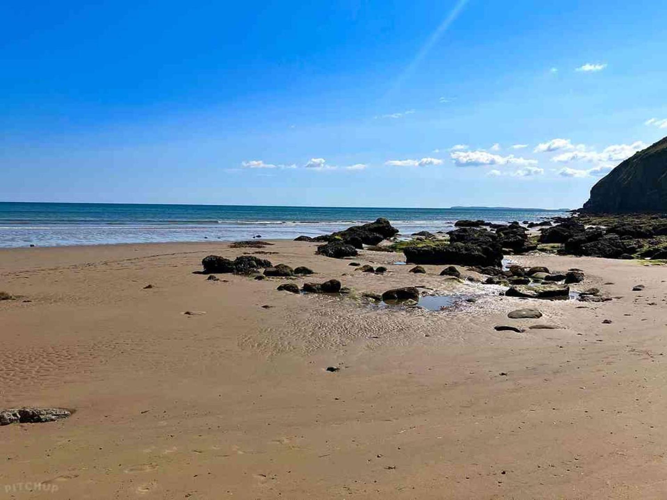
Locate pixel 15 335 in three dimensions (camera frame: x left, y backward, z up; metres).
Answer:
(6.45, -9.65, -1.73)

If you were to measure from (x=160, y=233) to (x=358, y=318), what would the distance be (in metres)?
36.9

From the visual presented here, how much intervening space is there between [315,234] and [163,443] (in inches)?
1684

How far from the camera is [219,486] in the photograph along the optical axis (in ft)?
14.0

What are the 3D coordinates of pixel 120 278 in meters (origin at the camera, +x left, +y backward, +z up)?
(7.77, -17.30, -1.03)

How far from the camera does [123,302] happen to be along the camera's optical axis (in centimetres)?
1311

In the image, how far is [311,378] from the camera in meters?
7.39

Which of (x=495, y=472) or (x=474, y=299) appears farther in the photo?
(x=474, y=299)

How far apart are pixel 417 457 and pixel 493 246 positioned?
19282mm

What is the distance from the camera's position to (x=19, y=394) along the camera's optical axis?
664 cm

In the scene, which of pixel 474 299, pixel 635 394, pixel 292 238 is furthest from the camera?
pixel 292 238

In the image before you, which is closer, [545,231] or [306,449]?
[306,449]

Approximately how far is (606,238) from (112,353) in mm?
27675

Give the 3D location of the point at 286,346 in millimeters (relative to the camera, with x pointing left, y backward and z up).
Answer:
(909, -9180, -1868)

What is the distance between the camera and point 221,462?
15.5ft

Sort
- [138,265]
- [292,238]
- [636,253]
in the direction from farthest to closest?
[292,238] > [636,253] > [138,265]

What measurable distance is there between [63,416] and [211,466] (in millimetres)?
2485

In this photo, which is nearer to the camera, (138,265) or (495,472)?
(495,472)

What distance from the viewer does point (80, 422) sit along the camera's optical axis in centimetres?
573

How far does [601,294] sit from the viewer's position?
571 inches

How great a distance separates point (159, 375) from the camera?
24.5 ft

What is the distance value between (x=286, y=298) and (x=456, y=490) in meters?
10.0

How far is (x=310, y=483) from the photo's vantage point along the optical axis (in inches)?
170
